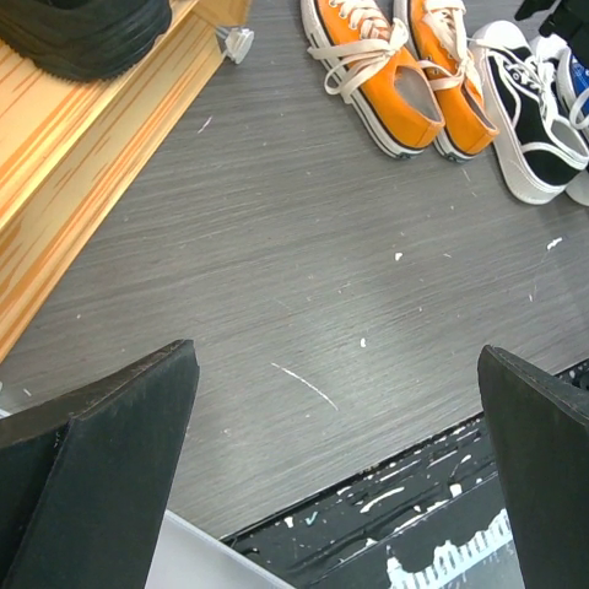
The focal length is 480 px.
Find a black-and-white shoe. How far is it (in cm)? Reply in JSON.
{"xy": [541, 152], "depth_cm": 56.9}
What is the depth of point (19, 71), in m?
0.28
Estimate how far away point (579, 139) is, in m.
0.56
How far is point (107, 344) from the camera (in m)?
0.40
